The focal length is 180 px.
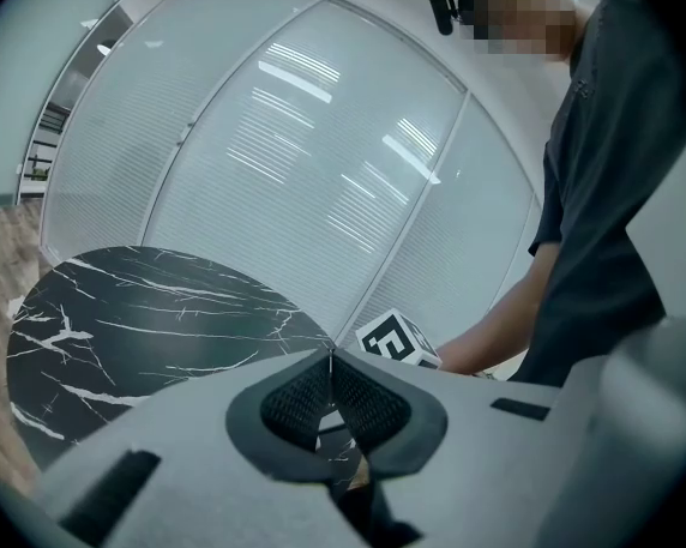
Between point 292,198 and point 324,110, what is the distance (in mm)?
436

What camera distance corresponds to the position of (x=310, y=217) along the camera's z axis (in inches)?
29.22

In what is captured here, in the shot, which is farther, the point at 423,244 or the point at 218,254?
the point at 423,244

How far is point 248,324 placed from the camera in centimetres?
44.7

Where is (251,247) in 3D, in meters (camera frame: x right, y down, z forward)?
(-0.390, -0.110, 0.707)

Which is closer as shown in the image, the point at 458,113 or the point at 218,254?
the point at 218,254

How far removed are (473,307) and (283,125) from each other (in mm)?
1609

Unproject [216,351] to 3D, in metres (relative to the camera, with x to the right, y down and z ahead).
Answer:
(-0.250, 0.162, 0.302)

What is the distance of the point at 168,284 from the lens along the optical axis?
35.1 cm

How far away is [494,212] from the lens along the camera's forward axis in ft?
3.40

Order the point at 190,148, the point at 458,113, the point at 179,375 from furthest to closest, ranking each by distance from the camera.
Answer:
the point at 458,113
the point at 190,148
the point at 179,375

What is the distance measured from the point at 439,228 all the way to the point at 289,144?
0.87 metres

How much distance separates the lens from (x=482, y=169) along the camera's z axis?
92.2 centimetres

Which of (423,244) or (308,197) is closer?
(308,197)

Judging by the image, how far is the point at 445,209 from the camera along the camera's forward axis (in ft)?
2.99

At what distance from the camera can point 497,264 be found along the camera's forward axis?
1.17m

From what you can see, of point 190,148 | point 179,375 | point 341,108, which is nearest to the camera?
point 179,375

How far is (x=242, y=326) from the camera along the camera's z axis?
1.386ft

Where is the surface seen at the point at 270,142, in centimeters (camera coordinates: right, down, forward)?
(-29.7, -55.1, 60.7)

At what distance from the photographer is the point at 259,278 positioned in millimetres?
747

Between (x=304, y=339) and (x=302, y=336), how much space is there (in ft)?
0.06

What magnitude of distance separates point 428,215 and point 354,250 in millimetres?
453

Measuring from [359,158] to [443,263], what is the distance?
0.74 m
